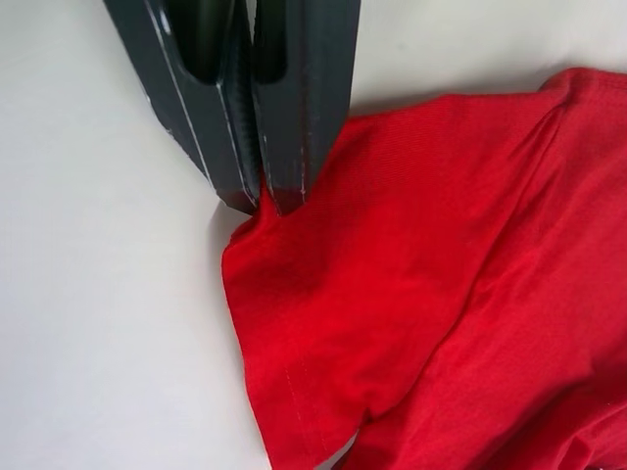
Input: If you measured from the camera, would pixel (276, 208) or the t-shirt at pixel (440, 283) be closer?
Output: pixel (276, 208)
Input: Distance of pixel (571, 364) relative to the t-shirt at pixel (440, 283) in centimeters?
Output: 10.5cm
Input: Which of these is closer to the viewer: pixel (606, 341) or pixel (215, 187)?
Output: pixel (215, 187)
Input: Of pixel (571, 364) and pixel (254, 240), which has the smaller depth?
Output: pixel (254, 240)
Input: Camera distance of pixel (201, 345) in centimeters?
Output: 11.7cm
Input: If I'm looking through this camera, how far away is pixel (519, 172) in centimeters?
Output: 12.1cm
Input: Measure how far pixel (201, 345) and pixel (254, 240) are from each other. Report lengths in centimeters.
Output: 4.3cm
